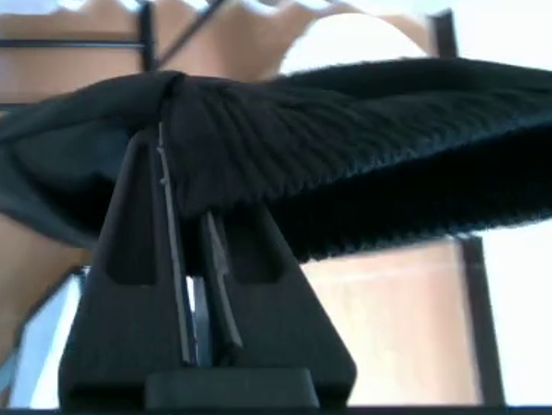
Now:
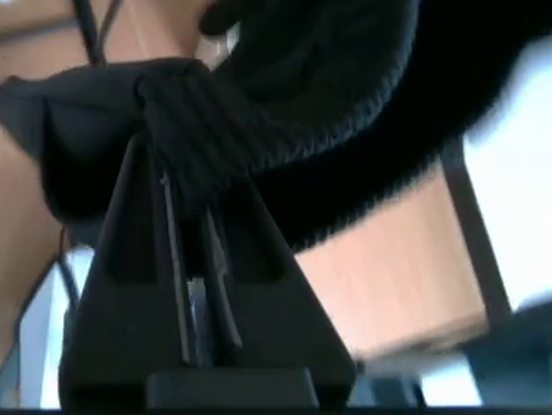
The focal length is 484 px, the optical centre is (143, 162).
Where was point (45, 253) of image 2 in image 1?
[57, 262]
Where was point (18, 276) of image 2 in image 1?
[26, 280]
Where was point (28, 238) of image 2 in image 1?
[45, 243]
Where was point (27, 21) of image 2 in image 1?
[90, 33]
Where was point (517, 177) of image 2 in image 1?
[538, 290]
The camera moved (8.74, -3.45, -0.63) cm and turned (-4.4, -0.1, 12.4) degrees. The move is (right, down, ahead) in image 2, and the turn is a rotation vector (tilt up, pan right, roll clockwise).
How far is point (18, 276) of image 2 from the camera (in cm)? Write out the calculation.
Same point in image 1: (26, 280)
Lens distortion: small
Corrected for the turn = (26, 280) rotated by (4.4, 0.1, -12.4) degrees = (53, 263)
Disparity in x = 53 - 18 = 35 px
Pixels from centre = 53 - 143 = -90 px
Depth = (focal length * move right - pixels from centre * move ahead) / disparity = (484 * 8.74 - (-90) * (-0.63)) / 35 = (4230.16 - 56.7) / 35 = 4173.46 / 35 = 119.2 cm
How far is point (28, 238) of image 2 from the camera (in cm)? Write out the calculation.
Same point in image 1: (45, 243)
Lens distortion: small
Corrected for the turn = (45, 243) rotated by (4.4, 0.1, -12.4) degrees = (62, 224)
Disparity in x = 62 - 28 = 34 px
Pixels from centre = 62 - 143 = -81 px
Depth = (focal length * move right - pixels from centre * move ahead) / disparity = (484 * 8.74 - (-81) * (-0.63)) / 34 = (4230.16 - 51.03) / 34 = 4179.13 / 34 = 122.9 cm
